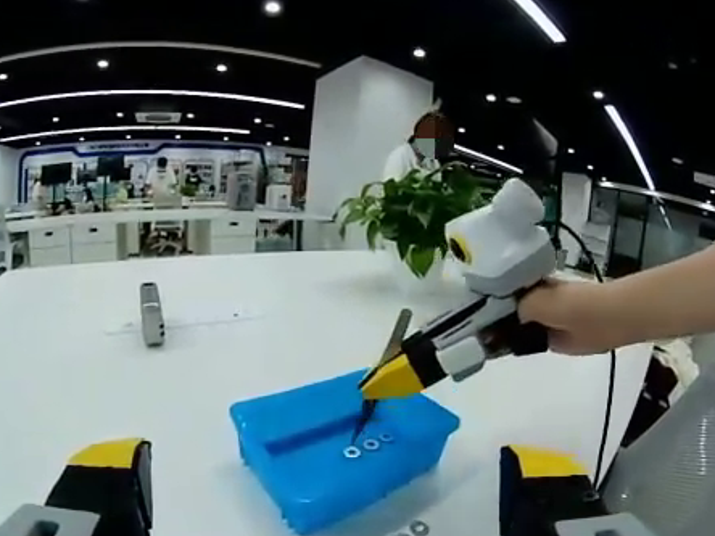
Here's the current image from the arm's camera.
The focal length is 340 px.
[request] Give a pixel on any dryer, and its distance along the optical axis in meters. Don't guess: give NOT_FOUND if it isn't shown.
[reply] NOT_FOUND
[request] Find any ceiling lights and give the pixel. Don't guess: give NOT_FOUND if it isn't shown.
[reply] [274, 7]
